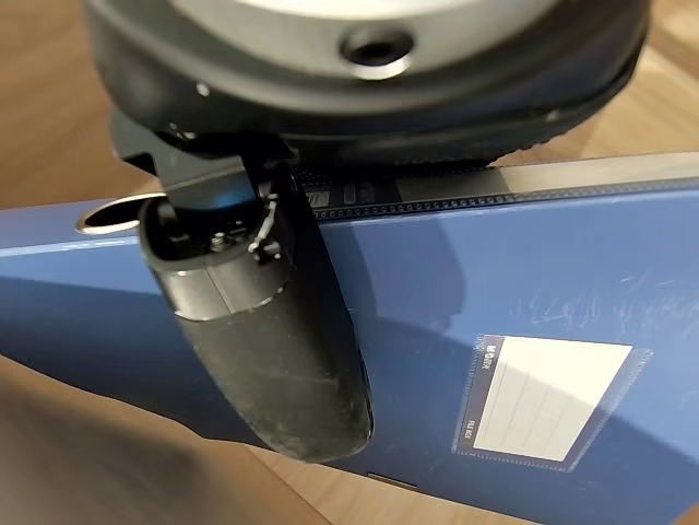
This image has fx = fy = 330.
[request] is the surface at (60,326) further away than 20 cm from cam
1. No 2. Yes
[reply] 1
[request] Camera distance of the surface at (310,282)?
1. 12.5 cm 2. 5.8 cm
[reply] 2
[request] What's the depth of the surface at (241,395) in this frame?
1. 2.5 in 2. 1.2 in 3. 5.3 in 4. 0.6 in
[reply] 1
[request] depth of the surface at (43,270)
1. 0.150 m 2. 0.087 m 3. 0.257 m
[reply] 2
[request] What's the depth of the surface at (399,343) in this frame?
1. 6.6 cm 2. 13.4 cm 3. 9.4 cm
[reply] 3
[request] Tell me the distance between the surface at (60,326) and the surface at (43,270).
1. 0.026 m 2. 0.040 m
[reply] 1
